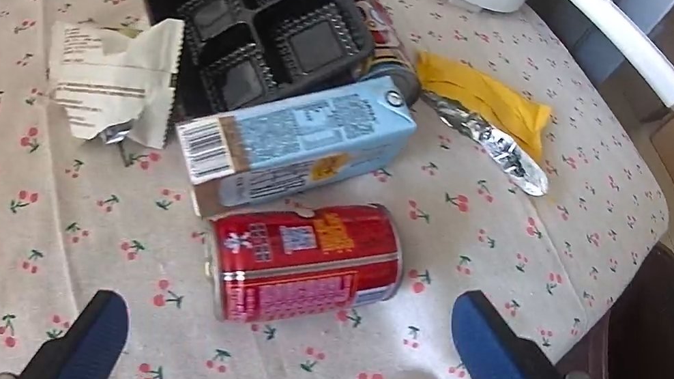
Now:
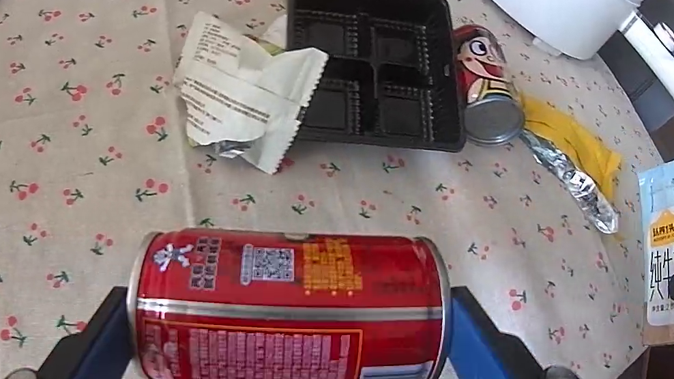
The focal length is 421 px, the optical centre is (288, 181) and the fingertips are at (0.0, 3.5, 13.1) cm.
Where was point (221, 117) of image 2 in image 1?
[101, 106]
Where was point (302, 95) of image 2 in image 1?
[170, 63]
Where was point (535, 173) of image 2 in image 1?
[443, 137]
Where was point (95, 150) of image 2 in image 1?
out of view
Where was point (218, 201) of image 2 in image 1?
[84, 205]
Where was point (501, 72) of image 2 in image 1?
[387, 37]
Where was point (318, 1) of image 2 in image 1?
out of view
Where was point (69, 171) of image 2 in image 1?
out of view
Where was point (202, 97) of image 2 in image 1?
[78, 95]
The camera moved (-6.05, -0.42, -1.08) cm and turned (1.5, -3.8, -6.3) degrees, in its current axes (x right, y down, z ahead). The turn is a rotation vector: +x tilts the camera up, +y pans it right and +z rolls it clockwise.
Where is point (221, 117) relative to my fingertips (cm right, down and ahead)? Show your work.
Match in image 1: (101, 106)
Lens distortion: too large to triangulate
Depth by eye ≈ 23.4 cm
Right of the camera = (x - centre x) * depth / focal length = (221 - 288) * 23.4 / 421 = -3.7 cm
Down from the camera = (y - centre y) * depth / focal length = (117 - 181) * 23.4 / 421 = -3.6 cm
From the fingertips = (right, down, depth) - fingertips = (-3.7, -3.6, 23.4) - (0.0, 3.5, 13.1) = (-3.7, -7.1, 10.3) cm
If I closed now, would that point be between the fingertips? no
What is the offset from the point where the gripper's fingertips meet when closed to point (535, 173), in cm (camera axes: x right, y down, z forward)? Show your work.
Match in image 1: (443, 137)
Lens distortion: too large to triangulate
Depth by eye ≈ 28.4 cm
Right of the camera ≈ 19.1 cm
Down from the camera ≈ -0.6 cm
From the fingertips = (right, down, depth) - fingertips = (19.1, -0.6, 28.4) - (0.0, 3.5, 13.1) = (19.1, -4.1, 15.3) cm
If I closed now, would that point be between the fingertips? no
